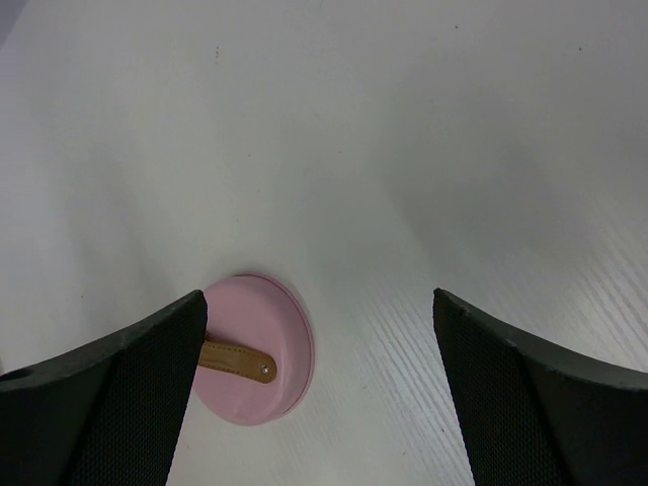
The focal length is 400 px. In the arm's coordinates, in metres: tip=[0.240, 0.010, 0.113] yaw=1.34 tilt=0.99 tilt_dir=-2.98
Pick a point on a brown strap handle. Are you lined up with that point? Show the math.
Brown strap handle: pixel (230, 358)
Spot straight below the gripper: (402, 281)
Error right in the picture ≈ -0.109 m
Error up in the picture ≈ -0.053 m
Picture right, in the arm's axes = (cos(yaw), sin(yaw)) = (cos(1.34), sin(1.34)) = (0.229, 0.973)
Picture up, in the arm's axes = (-sin(yaw), cos(yaw)) = (-0.973, 0.229)
Move = error right × picture right + error up × picture up = -0.109 × (0.229, 0.973) + (-0.053) × (-0.973, 0.229) = (0.027, -0.118) m
Target = tip + move = (0.240, 0.010) + (0.027, -0.118) = (0.267, -0.108) m
Length of the move = √(0.027² + (-0.118)²) = 0.121 m
Lined up (within 0.02 m)? 0.121 ≥ 0.02, so no
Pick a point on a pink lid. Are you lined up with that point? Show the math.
Pink lid: pixel (253, 311)
Spot straight below the gripper: (402, 281)
Error right in the picture ≈ -0.095 m
Error up in the picture ≈ -0.021 m
Picture right, in the arm's axes = (cos(yaw), sin(yaw)) = (cos(1.34), sin(1.34)) = (0.229, 0.973)
Picture up, in the arm's axes = (-sin(yaw), cos(yaw)) = (-0.973, 0.229)
Move = error right × picture right + error up × picture up = -0.095 × (0.229, 0.973) + (-0.021) × (-0.973, 0.229) = (-0.001, -0.097) m
Target = tip + move = (0.240, 0.010) + (-0.001, -0.097) = (0.239, -0.087) m
Length of the move = √((-0.001)² + (-0.097)²) = 0.097 m
Lined up (within 0.02 m)? 0.097 ≥ 0.02, so no
